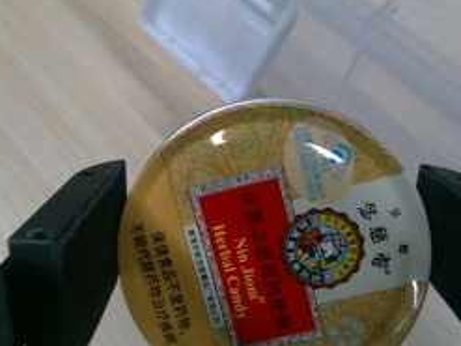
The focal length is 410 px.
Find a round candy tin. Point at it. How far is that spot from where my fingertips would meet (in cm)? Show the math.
Where the fingertips would meet: at (261, 178), depth ≈ 11.2 cm
Round candy tin: at (275, 234), depth ≈ 7.5 cm
Forward = object depth − fingertip depth = 7.5 − 11.2 = -3.7 cm
Right of the fingertips ≈ 0.0 cm
Down from the fingertips ≈ 0.8 cm
Straight-line distance = √(forward² + right² + down²) = √((-3.7)² + 0.0² + 0.8²) = 3.8 cm
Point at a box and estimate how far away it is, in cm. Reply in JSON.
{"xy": [445, 32], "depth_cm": 25.6}
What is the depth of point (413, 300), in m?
0.07
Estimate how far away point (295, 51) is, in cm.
25.0
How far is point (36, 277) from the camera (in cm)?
6.1
